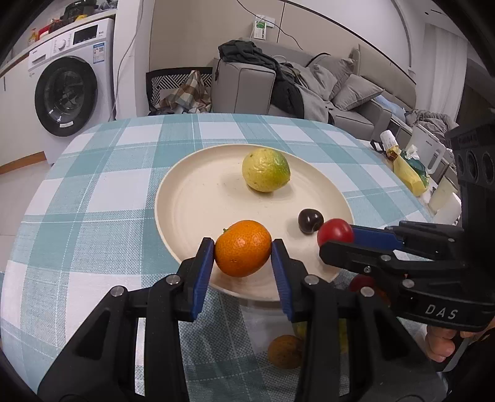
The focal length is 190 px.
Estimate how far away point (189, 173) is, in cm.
21.0
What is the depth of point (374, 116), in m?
1.237
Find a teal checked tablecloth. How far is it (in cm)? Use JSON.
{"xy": [93, 186], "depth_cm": 18.8}
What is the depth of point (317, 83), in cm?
106.8
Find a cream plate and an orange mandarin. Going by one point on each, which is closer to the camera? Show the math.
Cream plate: pixel (192, 201), depth ≈ 18.9 cm
Orange mandarin: pixel (243, 252), depth ≈ 11.1 cm
Depths: 11.1 < 18.9
Closer: orange mandarin
